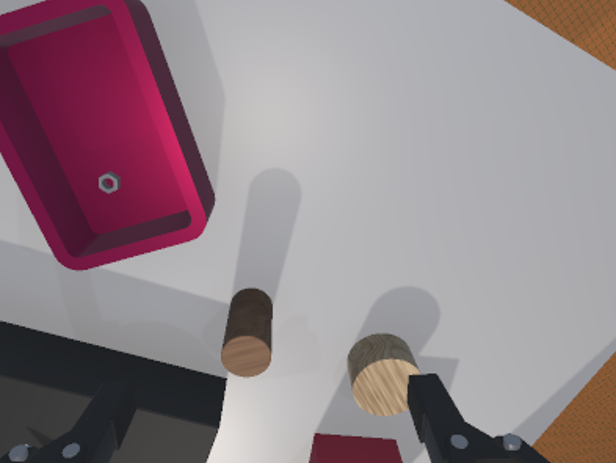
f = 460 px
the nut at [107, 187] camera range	0.24 m
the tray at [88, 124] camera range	0.23 m
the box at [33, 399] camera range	0.25 m
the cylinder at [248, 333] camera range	0.23 m
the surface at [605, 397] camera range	1.24 m
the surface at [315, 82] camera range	0.23 m
